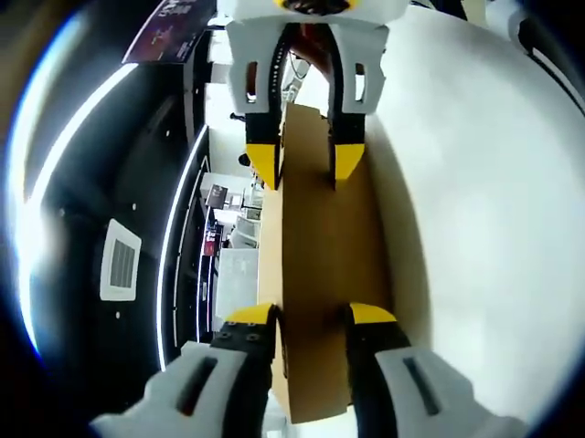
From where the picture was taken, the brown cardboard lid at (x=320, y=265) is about 130 mm away.
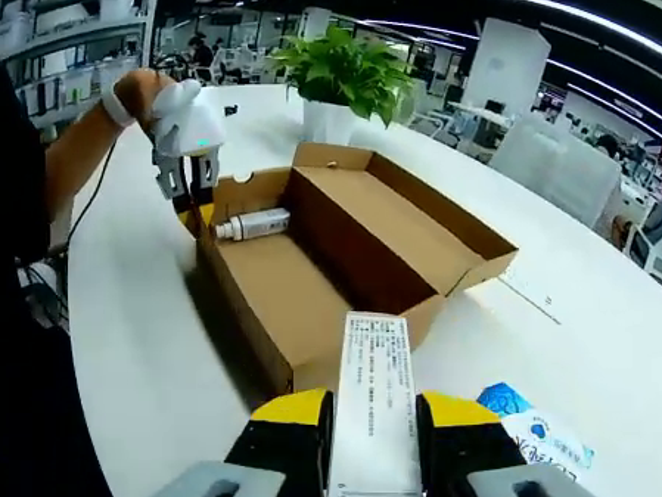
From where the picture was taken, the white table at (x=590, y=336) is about 361 mm away.
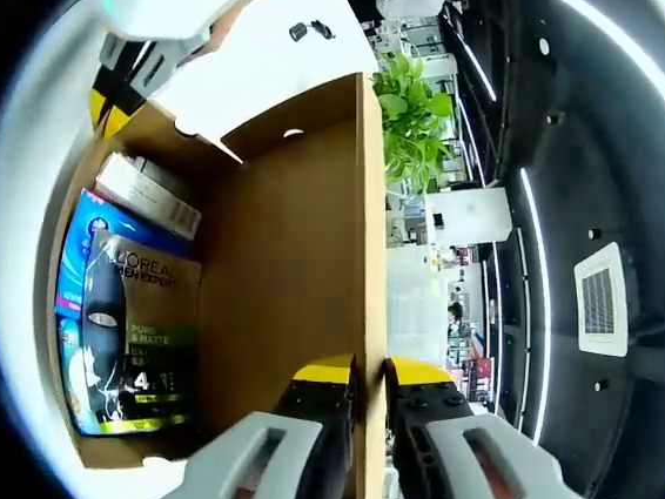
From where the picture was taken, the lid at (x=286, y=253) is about 179 mm away.
